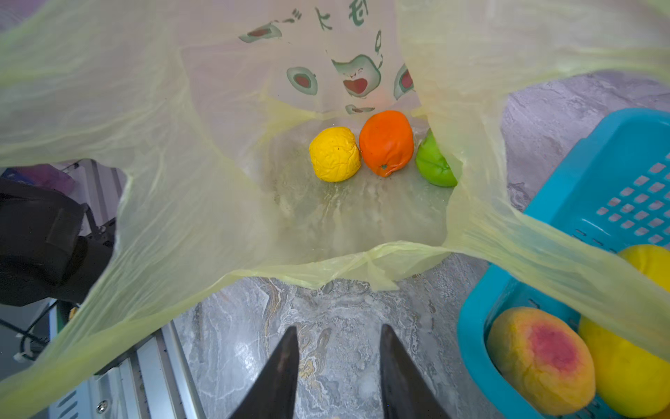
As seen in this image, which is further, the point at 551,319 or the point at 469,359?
the point at 551,319

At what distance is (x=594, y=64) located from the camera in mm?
82

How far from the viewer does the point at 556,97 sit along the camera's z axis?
365 millimetres

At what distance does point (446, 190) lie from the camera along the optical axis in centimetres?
30.9

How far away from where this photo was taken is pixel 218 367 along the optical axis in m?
0.244

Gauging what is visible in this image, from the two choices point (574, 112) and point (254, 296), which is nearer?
point (254, 296)

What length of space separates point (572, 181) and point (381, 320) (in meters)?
0.196

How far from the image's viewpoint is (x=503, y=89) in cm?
10.8

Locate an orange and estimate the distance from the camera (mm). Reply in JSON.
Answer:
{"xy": [386, 144], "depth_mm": 285}

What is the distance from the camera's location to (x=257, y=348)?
24.7 centimetres

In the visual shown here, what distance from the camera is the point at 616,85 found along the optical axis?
361 millimetres

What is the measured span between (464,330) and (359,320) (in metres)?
0.127

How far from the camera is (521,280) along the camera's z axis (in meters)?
0.121

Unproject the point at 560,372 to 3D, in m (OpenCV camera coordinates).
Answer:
(0.150, 0.106, 0.157)

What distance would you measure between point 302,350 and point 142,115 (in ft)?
0.746

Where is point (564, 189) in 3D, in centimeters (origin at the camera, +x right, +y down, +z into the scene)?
(16.9, -1.0, 17.5)

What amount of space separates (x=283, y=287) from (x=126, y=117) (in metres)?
0.211

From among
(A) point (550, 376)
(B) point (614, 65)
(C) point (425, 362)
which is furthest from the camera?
(C) point (425, 362)
